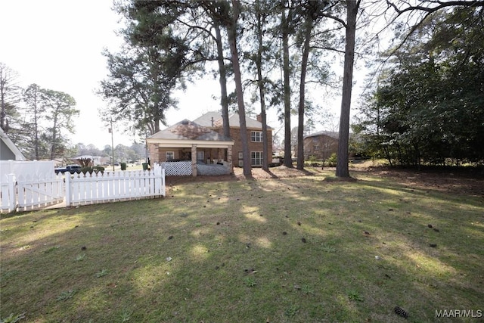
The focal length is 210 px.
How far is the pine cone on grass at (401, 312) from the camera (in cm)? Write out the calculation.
Edges: (393, 308), (408, 316)
Actual size ≈ 15.9 cm
Apparent size = √((408 - 393)² + (316 - 308)²) = 17 px
Depth = focal length · actual size / apparent size = 210 · 15.9 / 17 = 196.4 cm
